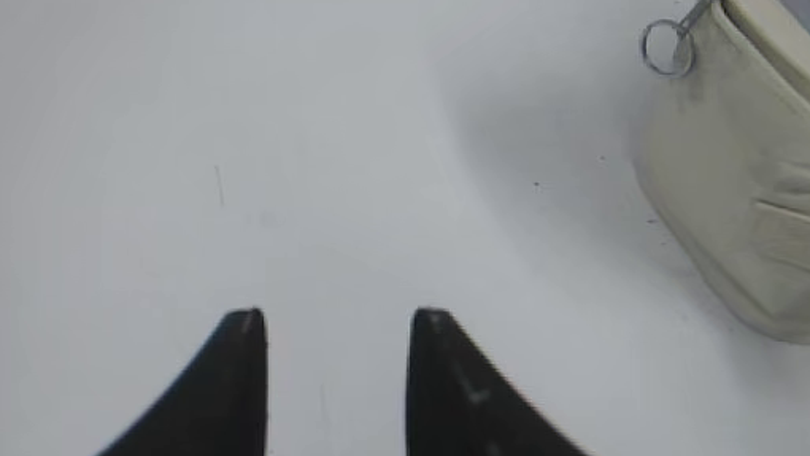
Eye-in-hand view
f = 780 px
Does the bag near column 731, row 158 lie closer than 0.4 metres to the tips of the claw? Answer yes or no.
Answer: Yes.
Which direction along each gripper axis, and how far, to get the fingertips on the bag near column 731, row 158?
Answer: Right: 0.185 metres / down: 0.054 metres / forward: 0.236 metres.
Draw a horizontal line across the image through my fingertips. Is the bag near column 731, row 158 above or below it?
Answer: Above.
